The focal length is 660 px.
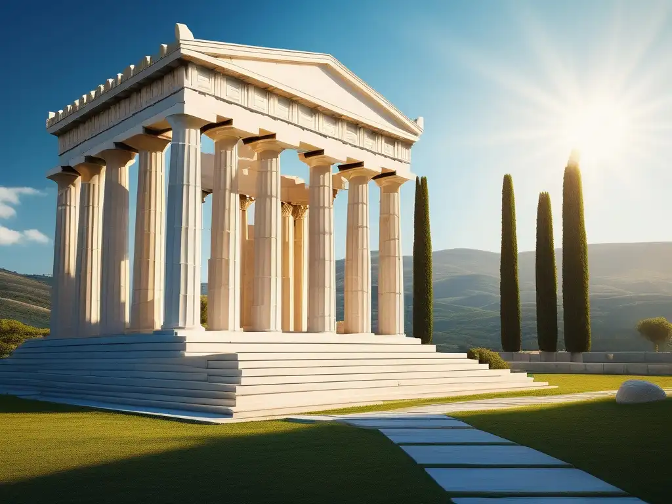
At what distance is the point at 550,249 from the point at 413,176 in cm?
1826

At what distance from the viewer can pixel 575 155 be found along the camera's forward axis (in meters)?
52.9

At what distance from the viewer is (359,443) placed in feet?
43.8

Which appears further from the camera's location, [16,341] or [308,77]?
[16,341]

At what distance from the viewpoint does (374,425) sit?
53.9 ft

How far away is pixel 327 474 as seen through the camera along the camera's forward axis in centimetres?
1020

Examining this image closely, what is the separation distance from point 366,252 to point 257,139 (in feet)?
31.7

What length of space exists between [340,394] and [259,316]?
7.98m

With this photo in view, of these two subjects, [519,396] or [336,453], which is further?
[519,396]

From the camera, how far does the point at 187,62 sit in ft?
94.5

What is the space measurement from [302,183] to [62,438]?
31.6m

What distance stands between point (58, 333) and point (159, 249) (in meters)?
9.15

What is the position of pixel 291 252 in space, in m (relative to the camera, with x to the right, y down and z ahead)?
(-2.98, 0.07, 44.59)

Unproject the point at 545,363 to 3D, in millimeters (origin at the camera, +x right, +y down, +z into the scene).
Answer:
(15510, 8277, 49062)

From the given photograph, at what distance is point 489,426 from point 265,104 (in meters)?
20.9

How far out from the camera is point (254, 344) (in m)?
27.4

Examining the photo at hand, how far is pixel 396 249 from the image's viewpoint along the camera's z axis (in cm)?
3981

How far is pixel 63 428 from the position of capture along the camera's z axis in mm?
17125

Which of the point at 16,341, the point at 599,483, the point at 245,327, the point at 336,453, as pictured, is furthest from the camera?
the point at 16,341

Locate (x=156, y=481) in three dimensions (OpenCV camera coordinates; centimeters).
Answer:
(-263, 336, 971)

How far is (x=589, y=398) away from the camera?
2453cm

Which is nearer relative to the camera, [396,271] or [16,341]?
[396,271]

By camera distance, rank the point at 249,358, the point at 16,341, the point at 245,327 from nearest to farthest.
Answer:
the point at 249,358 < the point at 245,327 < the point at 16,341
